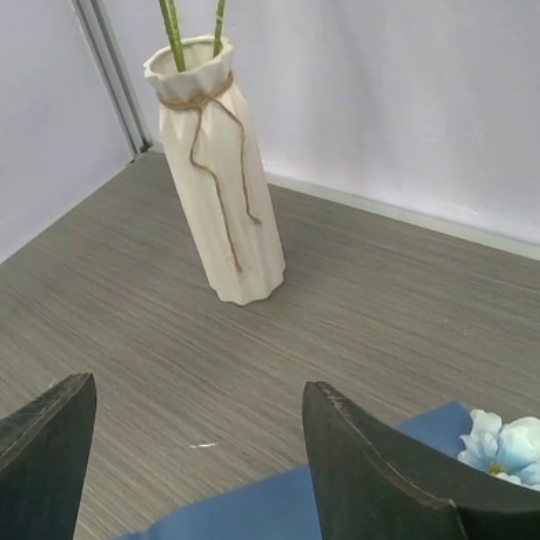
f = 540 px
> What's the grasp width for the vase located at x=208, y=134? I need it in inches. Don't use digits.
three inches
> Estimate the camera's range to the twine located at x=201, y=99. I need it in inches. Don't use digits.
sixteen inches
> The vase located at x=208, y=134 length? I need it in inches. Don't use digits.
nine inches
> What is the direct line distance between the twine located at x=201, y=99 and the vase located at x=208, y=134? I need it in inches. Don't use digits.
one inch
